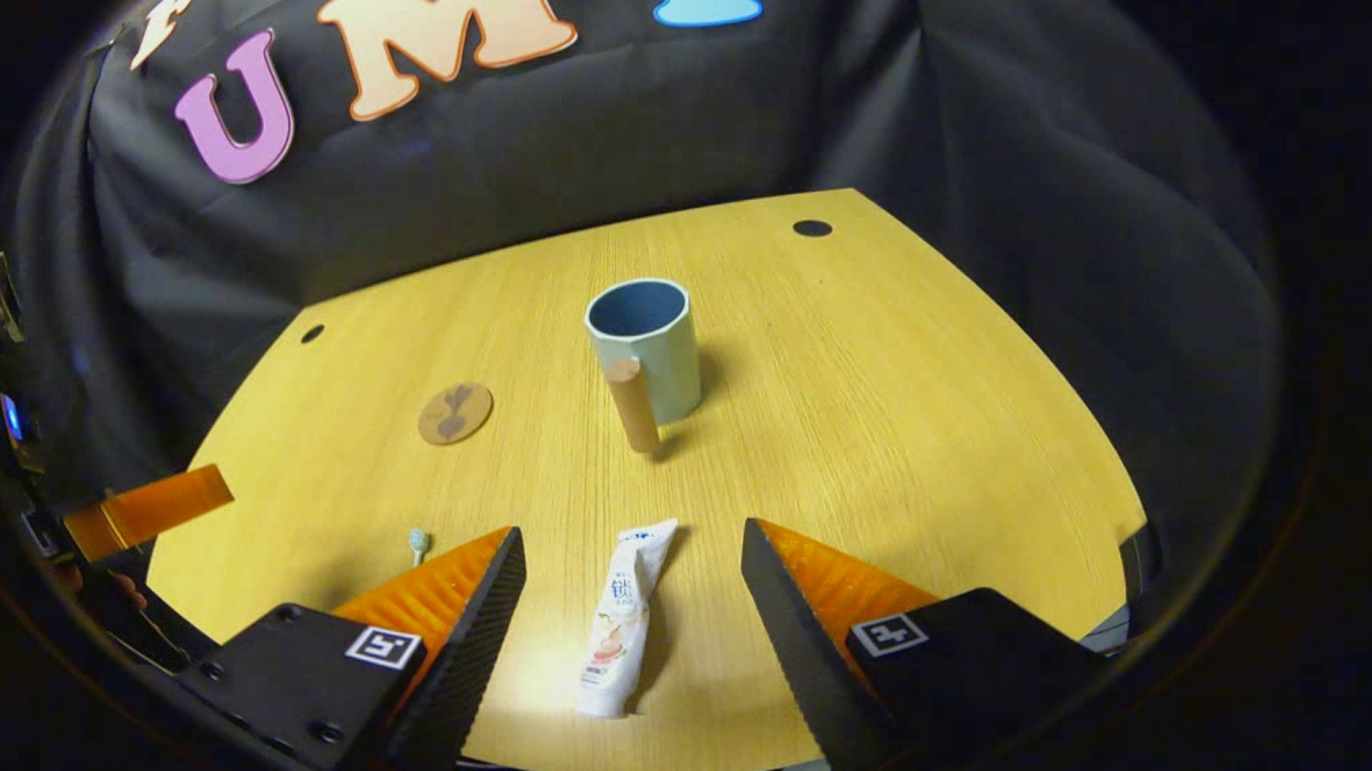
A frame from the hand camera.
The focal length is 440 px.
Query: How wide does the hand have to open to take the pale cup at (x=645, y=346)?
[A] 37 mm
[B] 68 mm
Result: [B] 68 mm
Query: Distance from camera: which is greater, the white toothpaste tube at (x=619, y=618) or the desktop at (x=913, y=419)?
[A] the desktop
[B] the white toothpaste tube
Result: [A] the desktop
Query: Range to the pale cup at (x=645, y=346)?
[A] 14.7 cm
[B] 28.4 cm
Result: [B] 28.4 cm
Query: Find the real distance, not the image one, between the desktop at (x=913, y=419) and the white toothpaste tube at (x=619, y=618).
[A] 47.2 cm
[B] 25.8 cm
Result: [B] 25.8 cm
